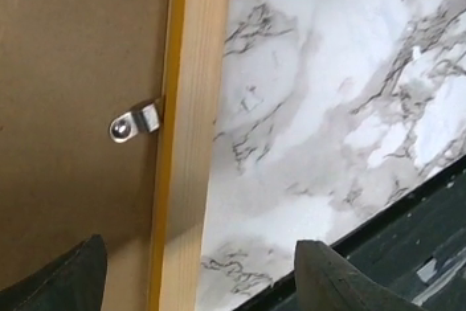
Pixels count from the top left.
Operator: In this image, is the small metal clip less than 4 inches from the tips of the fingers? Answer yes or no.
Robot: yes
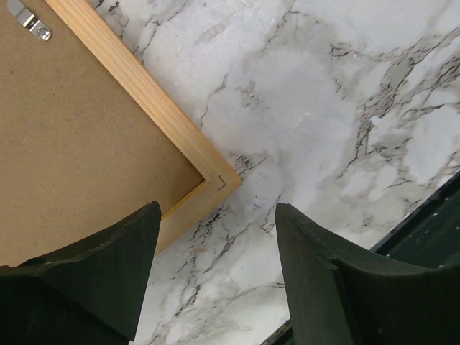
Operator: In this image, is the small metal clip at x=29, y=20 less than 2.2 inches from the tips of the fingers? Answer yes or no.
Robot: no
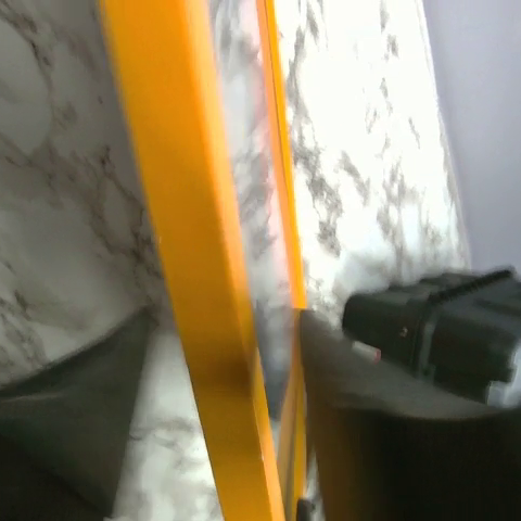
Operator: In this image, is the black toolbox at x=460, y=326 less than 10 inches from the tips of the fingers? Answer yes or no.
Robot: no
